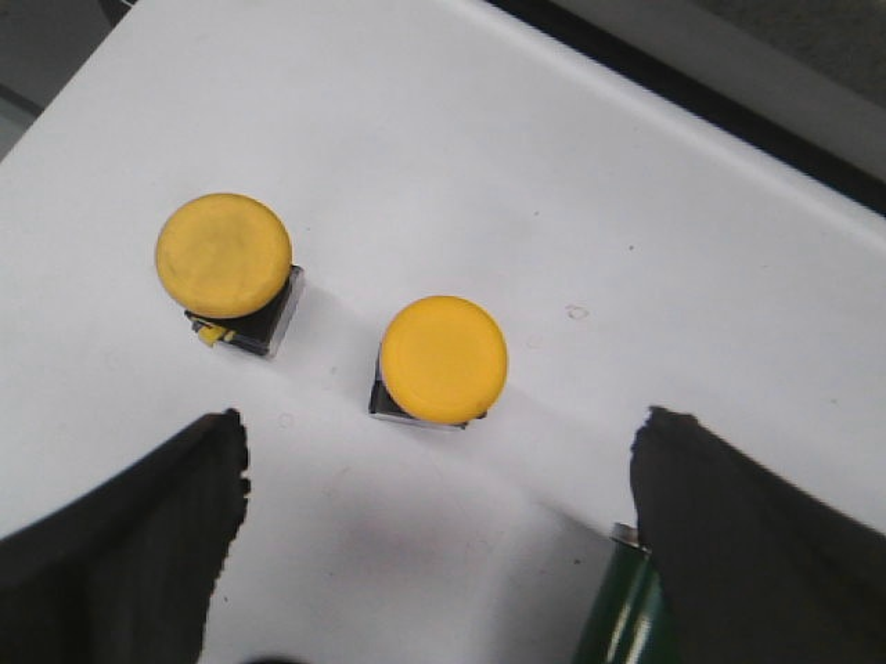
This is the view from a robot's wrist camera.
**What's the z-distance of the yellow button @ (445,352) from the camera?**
The depth is 0.20 m.

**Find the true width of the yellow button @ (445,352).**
Close to 0.04 m.

